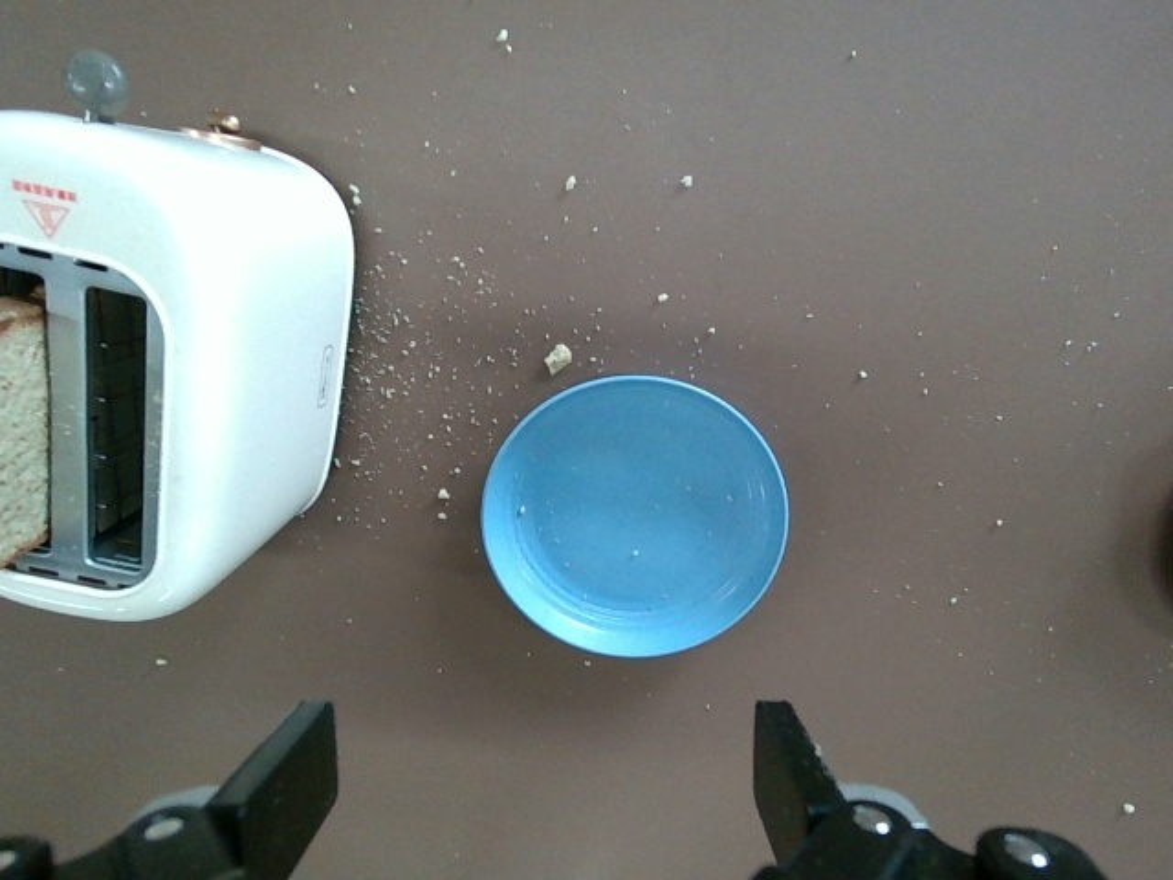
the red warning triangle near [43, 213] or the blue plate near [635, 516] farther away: The blue plate
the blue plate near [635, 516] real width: 7.8 in
